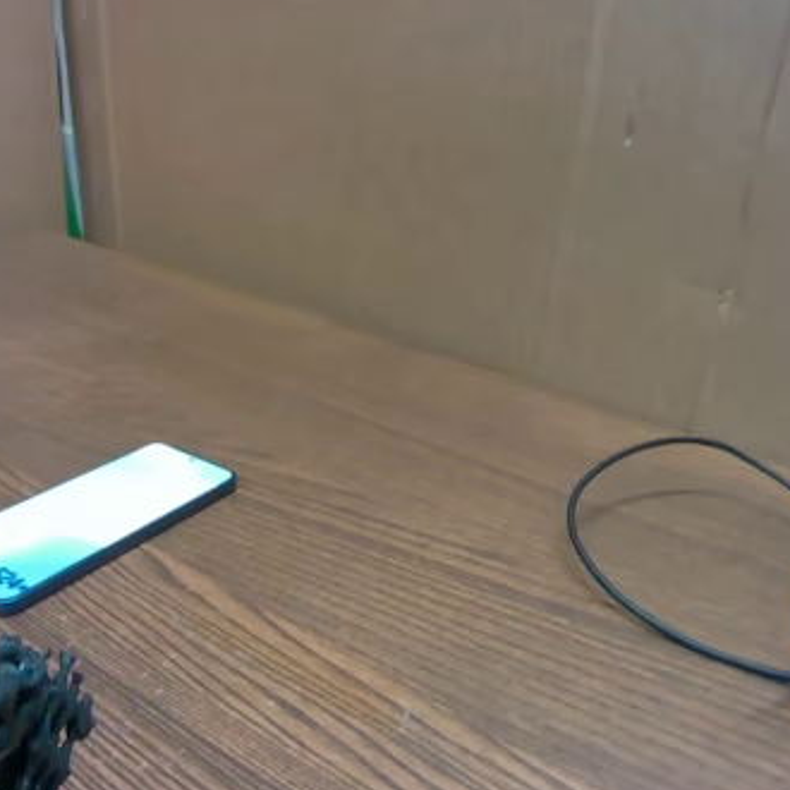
Measure the sideways offset of the phone at (34, 544) from the jaws. (in inches)
=> left 8.9
What is the remaining forward travel for the fingers to reach the phone at (34, 544) (inches)? Leave out the unit.
=> 10.4
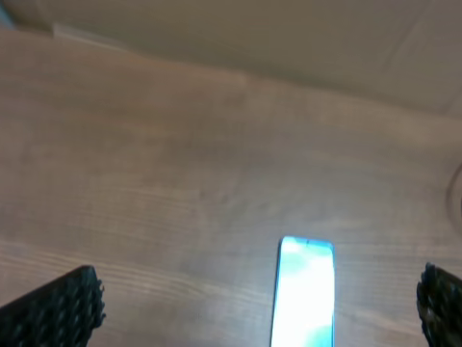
Measure the sideways offset of the phone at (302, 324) from the jaws. (in inches)
=> right 2.5
What is the remaining forward travel for the fingers to reach the phone (inches)? Leave out the unit.
=> 7.6
